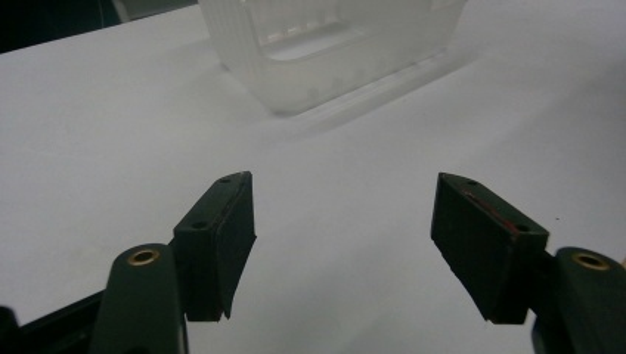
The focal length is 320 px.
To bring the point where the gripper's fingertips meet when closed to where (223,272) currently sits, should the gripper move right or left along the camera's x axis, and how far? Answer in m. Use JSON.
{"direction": "left", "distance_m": 0.030}

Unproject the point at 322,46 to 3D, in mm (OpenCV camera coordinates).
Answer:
(10, -139, 340)

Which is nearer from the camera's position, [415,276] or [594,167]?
[415,276]

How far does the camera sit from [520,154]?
0.765 ft

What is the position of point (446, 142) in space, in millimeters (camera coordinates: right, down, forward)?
(101, -27, 242)

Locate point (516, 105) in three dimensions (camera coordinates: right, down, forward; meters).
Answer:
(0.174, -0.062, 0.273)

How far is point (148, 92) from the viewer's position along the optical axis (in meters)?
0.289

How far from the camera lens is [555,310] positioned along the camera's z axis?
0.061m

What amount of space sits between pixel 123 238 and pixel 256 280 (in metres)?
0.086

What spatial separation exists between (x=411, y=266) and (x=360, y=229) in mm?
35

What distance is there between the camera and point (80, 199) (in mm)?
208

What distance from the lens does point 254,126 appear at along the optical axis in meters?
0.256

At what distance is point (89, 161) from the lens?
0.758 ft

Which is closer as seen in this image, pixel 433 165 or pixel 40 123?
pixel 433 165

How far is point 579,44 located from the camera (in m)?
0.346

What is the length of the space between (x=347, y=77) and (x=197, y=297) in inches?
9.16

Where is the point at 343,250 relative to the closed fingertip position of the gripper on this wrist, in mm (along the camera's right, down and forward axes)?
(7, 34, 69)

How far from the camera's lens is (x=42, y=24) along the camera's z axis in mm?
1241

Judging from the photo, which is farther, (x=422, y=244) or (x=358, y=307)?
(x=422, y=244)

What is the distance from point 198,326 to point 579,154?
278 mm

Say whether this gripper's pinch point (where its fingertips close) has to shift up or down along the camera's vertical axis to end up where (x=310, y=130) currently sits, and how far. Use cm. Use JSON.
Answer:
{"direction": "up", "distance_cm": 4.4}

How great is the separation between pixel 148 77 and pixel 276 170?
0.180 metres

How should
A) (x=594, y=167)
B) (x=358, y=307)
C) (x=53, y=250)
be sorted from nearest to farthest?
(x=358, y=307) → (x=53, y=250) → (x=594, y=167)

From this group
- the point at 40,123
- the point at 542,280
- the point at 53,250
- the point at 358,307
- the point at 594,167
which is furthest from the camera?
the point at 40,123

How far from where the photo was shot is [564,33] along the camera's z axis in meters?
0.366

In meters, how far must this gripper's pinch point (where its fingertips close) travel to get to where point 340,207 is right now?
0.090

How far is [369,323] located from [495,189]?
126 millimetres
